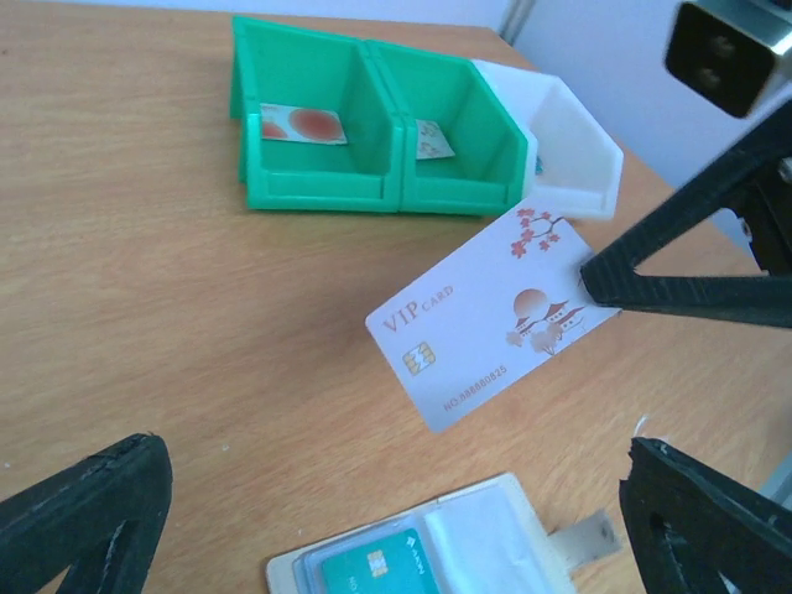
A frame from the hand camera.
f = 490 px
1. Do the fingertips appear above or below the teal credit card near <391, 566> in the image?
Above
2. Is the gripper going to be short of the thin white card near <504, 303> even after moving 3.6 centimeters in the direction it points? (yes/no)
Yes
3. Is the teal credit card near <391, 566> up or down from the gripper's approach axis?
down
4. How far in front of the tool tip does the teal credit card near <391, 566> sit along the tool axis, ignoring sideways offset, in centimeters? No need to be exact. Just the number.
9
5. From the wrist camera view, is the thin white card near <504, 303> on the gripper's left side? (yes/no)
No
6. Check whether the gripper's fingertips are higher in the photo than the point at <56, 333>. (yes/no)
No
